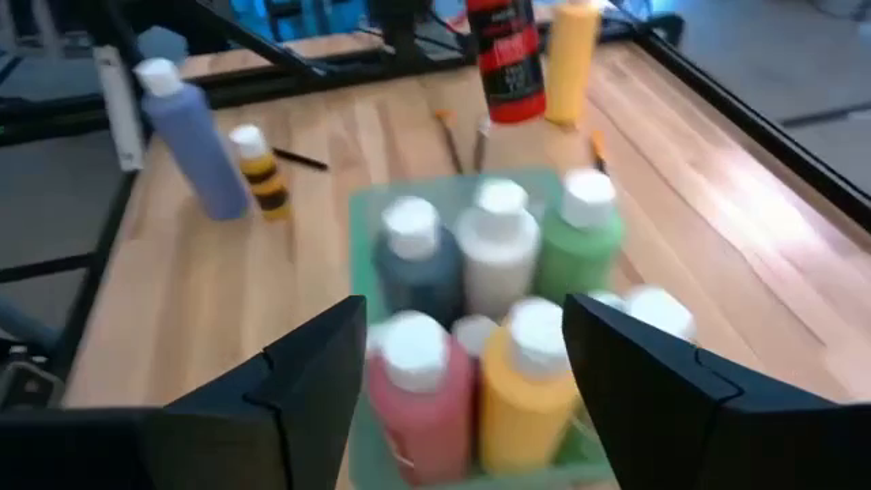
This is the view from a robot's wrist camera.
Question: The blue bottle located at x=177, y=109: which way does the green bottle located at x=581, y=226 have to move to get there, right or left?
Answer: left

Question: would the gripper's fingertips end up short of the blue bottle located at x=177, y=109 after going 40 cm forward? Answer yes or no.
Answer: no

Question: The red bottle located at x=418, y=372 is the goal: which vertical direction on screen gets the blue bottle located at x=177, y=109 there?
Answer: down

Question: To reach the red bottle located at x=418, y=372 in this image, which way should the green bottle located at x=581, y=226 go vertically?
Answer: down

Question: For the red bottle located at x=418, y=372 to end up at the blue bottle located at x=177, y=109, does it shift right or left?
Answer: left

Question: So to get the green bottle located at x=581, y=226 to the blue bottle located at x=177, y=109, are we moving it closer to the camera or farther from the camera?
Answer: farther

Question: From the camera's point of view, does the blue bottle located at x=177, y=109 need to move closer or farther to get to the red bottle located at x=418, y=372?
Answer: closer

